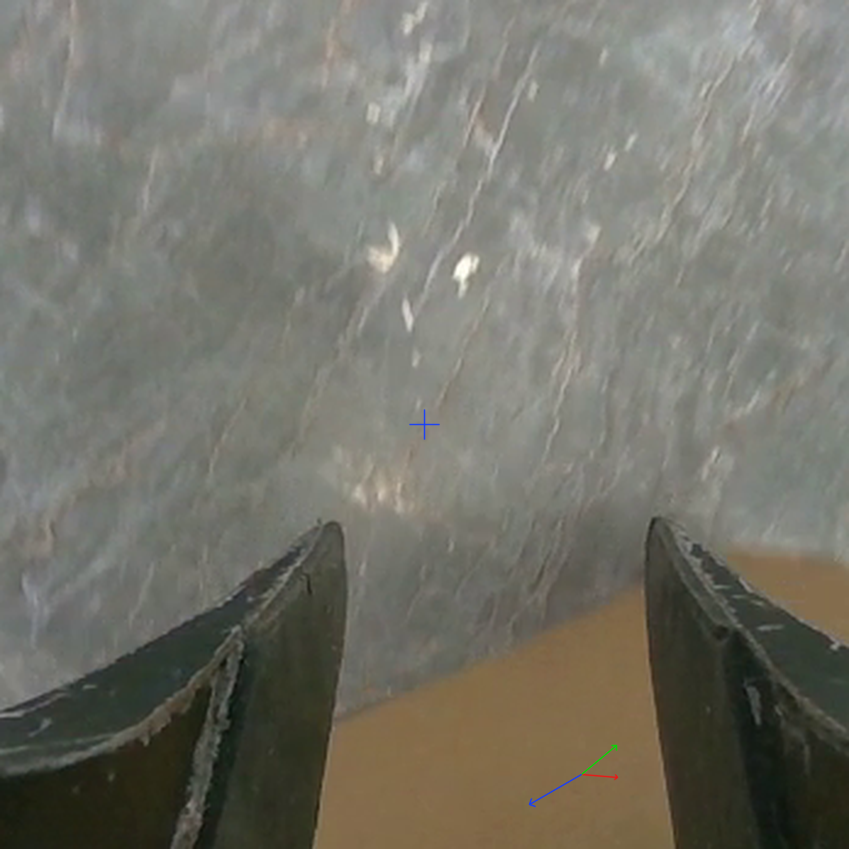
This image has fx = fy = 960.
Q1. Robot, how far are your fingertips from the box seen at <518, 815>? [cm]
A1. 6.4

